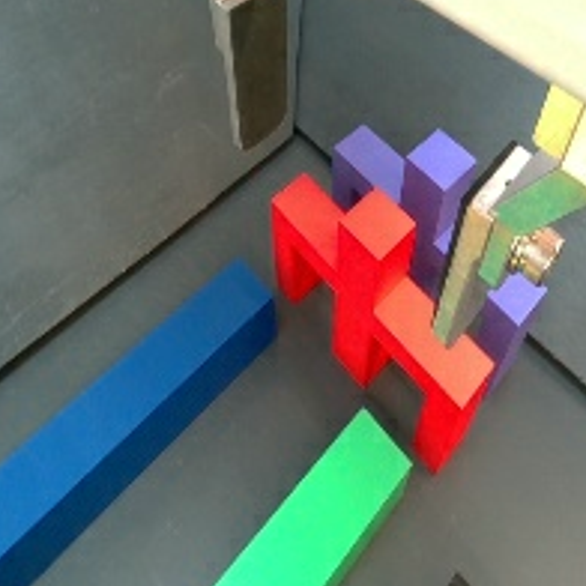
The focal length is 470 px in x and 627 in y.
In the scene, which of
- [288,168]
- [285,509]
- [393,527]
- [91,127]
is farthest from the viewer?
[288,168]

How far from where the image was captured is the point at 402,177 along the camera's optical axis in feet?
1.017

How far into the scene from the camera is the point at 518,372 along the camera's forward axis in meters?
0.316

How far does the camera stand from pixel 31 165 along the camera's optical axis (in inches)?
12.93

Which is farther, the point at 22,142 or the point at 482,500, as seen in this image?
the point at 22,142

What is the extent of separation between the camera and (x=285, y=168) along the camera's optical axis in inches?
16.66

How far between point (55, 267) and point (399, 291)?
0.239m

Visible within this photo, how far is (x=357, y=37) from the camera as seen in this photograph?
14.60 inches

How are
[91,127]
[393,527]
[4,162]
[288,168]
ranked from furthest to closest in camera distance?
[288,168] > [91,127] > [4,162] > [393,527]

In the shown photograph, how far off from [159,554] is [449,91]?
294 millimetres

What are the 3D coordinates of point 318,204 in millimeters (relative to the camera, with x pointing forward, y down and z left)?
(302, -42, -17)

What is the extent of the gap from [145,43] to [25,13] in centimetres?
7.8

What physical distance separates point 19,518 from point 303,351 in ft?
0.594

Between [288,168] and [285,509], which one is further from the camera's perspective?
[288,168]

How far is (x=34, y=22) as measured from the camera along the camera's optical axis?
12.86 inches

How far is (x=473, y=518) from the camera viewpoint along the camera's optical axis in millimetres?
272

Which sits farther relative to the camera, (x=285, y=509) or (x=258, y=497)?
(x=258, y=497)

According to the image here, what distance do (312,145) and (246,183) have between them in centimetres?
7.0

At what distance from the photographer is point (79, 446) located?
0.264 m

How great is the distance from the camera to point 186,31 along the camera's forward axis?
0.380 metres

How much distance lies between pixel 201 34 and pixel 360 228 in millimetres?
220

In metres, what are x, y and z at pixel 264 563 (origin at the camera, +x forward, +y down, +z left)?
(0.231, 0.101, 0.014)

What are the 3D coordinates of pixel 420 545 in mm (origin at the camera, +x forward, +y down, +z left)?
(266, 110, -74)
